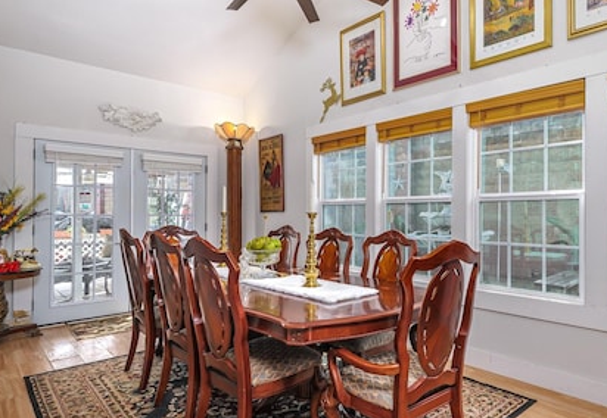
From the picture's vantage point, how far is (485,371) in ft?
9.63

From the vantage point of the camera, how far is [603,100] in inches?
89.6

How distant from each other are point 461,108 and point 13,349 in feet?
14.0

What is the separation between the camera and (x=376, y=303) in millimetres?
2032

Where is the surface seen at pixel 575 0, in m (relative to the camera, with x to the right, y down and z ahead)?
(1.76, -1.35, 2.43)

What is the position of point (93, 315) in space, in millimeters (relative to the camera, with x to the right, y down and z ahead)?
(-2261, 1179, 5044)

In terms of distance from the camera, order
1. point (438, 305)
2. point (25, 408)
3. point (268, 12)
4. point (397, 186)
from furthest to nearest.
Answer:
1. point (268, 12)
2. point (397, 186)
3. point (25, 408)
4. point (438, 305)

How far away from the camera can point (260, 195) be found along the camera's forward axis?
18.2 feet

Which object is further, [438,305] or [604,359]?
[604,359]

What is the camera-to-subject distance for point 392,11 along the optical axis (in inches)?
146

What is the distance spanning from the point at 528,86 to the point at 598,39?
0.49 meters

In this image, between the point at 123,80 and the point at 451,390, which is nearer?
the point at 451,390

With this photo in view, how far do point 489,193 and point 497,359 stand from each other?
1.24 meters

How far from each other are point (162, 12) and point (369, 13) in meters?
2.09

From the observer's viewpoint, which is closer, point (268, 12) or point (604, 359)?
point (604, 359)

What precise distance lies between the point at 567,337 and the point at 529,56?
1.93m

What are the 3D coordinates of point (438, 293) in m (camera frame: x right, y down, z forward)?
(0.54, 0.34, 1.59)

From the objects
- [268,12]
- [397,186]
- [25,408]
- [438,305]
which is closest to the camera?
[438,305]

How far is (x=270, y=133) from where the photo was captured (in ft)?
17.6

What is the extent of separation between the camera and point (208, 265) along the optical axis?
1880 mm

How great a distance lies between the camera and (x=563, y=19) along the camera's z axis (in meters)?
2.50

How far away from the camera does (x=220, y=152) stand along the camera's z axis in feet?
19.2

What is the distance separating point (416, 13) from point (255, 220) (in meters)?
3.25
